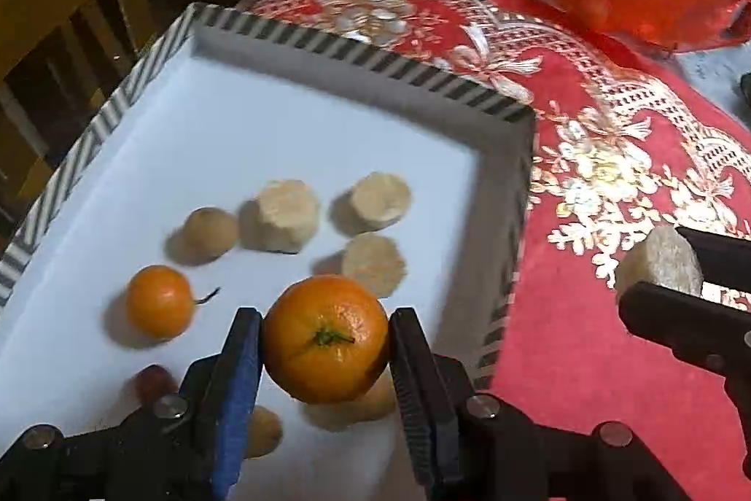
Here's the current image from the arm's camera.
Input: Planning a pinch grasp on the small round brownish fruit @ (210,228): how wide is it?
Options: 13 millimetres | 25 millimetres | 7 millimetres
Output: 25 millimetres
Input: Estimate the camera's range to the small round brownish fruit @ (210,228).
Options: 206 millimetres | 375 millimetres
Output: 206 millimetres
